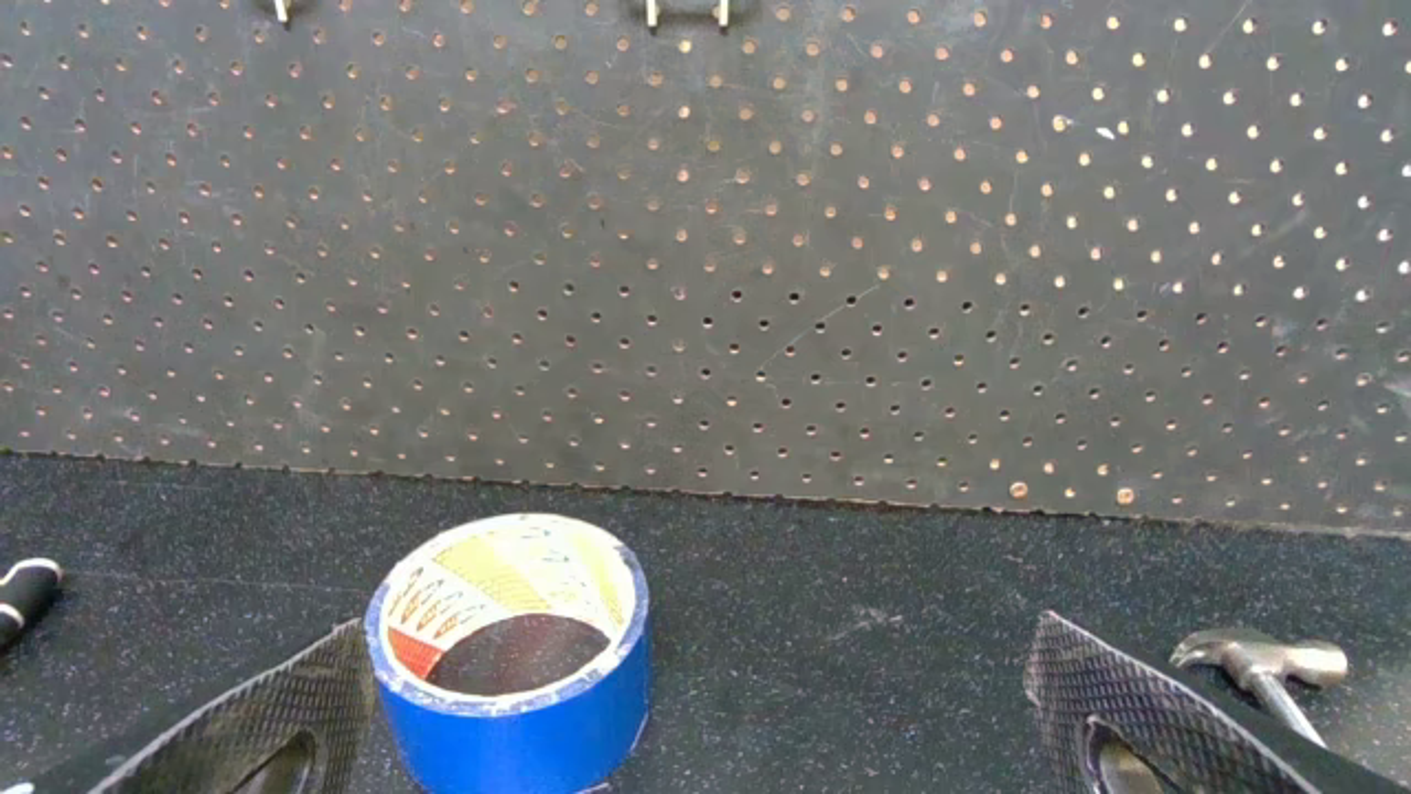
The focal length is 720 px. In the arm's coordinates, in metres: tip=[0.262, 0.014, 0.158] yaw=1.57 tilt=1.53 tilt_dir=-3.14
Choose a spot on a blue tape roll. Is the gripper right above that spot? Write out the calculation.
Blue tape roll: at (525, 742)
Going straight down, the gripper lands: below the picture
Gap right in the picture ≈ -0.050 m
Gap up in the picture ≈ 0.059 m
Picture right, in the arm's axes = (cos(yaw), sin(yaw)) = (cos(1.57), sin(1.57)) = (0.001, 1.000)
Picture up, in the arm's axes = (-sin(yaw), cos(yaw)) = (-1.000, 0.001)
Move = gap right × picture right + gap up × picture up = -0.050 × (0.001, 1.000) + 0.059 × (-1.000, 0.001) = (-0.059, -0.050) m
New position = tip + move = (0.262, 0.014) + (-0.059, -0.050) = (0.203, -0.036) m
Length of the move = √((-0.059)² + (-0.050)²) = 0.077 m
Lined up (within 0.02 m)? 0.077 ≥ 0.02, so no
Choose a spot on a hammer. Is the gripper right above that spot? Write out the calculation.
Hammer: at (1262, 660)
Going straight down, the gripper lands: below the picture
Gap right in the picture ≈ 0.209 m
Gap up in the picture ≈ 0.116 m
Picture right, in the arm's axes = (cos(yaw), sin(yaw)) = (cos(1.57), sin(1.57)) = (0.001, 1.000)
Picture up, in the arm's axes = (-sin(yaw), cos(yaw)) = (-1.000, 0.001)
Move = gap right × picture right + gap up × picture up = 0.209 × (0.001, 1.000) + 0.116 × (-1.000, 0.001) = (-0.116, 0.209) m
New position = tip + move = (0.262, 0.014) + (-0.116, 0.209) = (0.146, 0.223) m
Length of the move = √((-0.116)² + 0.209²) = 0.239 m
Lined up (within 0.02 m)? 0.239 ≥ 0.02, so no
